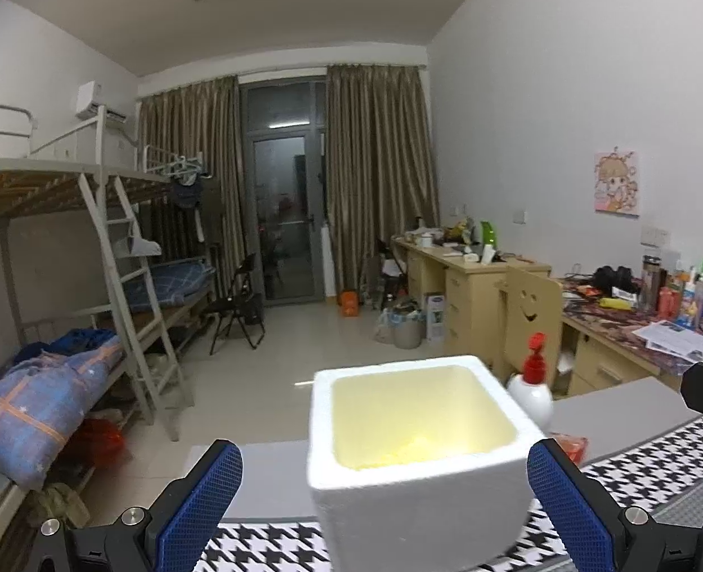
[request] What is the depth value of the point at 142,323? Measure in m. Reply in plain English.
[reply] In camera coordinates, the point at 142,323 has a depth of 2.145 m.
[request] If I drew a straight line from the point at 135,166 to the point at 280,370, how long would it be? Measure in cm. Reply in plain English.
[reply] The direct distance between the point at 135,166 and the point at 280,370 works out to 302.3 cm.
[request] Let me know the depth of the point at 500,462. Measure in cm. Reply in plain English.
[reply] The point at 500,462 is at a depth of 20.0 cm.
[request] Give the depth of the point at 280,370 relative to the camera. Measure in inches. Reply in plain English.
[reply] The range from the camera to the point at 280,370 is 94.3 in.
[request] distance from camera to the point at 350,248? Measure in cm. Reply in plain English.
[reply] The z-distance from the camera to the point at 350,248 is 376.9 cm.
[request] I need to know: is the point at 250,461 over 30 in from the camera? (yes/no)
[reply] No
